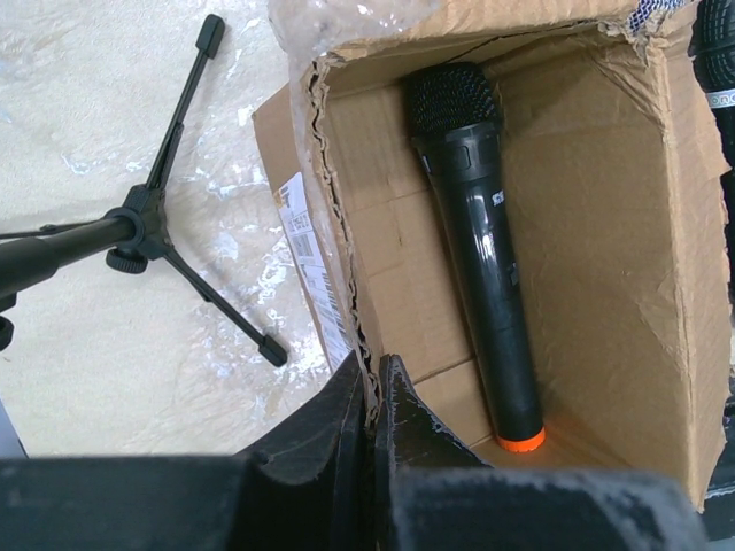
Any idea how far the surface at (350, 398) is from the surface at (25, 335)? 335 millimeters
Out of the surface at (18, 440) and the surface at (383, 235), which one is the farther away? the surface at (18, 440)
From the camera, how far is the surface at (350, 398)? 101 millimeters
Depth difference? the surface at (25, 335) vs. the surface at (523, 238). 62 millimeters
Is the surface at (162, 234) at less than 600 millimeters from the camera? Reply YES or NO. YES
Is the surface at (69, 184) less than 230 millimeters away from where the picture was taken? Reply YES or NO. NO
